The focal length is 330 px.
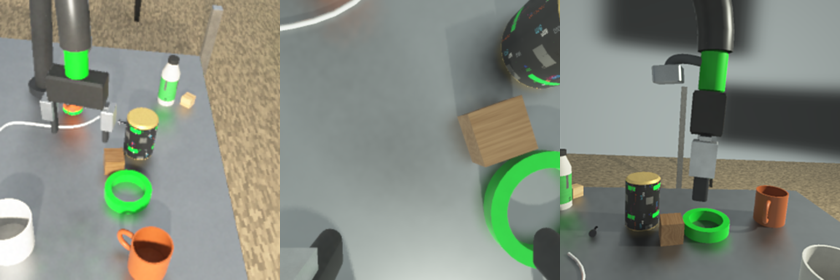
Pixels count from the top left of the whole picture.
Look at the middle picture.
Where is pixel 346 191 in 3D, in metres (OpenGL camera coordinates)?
(-0.068, -0.048, -0.295)

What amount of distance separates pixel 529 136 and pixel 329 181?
175 mm

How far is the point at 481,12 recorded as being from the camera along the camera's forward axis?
300 millimetres

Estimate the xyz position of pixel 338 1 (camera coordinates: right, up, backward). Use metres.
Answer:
(-0.071, 0.120, -0.291)

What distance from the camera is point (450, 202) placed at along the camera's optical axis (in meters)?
0.302

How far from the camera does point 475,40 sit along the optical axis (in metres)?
0.301

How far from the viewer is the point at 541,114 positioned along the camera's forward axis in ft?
1.006

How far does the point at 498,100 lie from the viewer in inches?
11.94

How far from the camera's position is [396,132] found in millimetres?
297

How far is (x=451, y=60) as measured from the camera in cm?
29.9

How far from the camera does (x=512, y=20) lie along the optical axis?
11.04 inches

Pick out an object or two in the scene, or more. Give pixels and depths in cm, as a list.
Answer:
- block [498,132]: 25.9 cm
